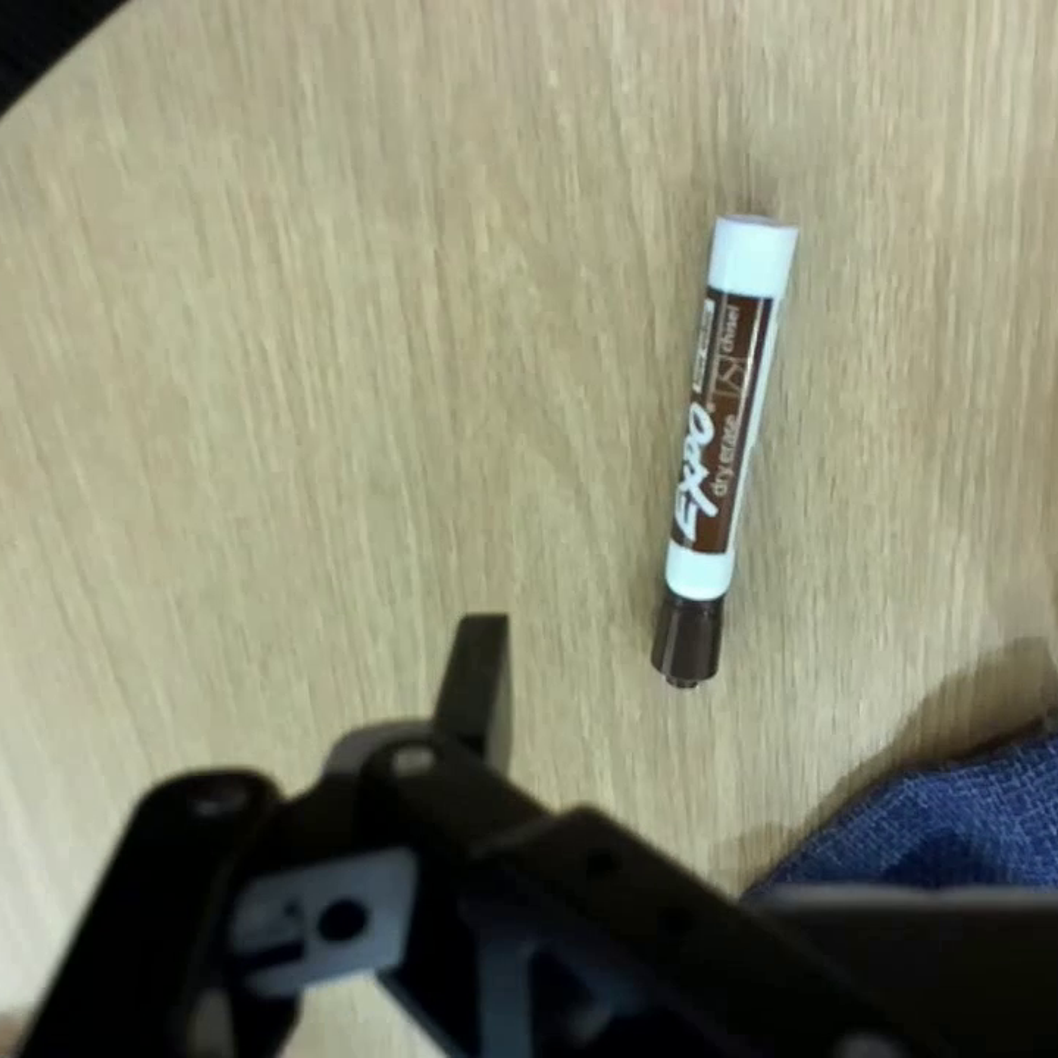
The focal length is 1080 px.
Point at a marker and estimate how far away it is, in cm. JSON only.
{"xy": [753, 244], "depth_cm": 23.4}
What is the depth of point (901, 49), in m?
0.23
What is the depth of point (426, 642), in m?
0.29
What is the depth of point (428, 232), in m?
0.25
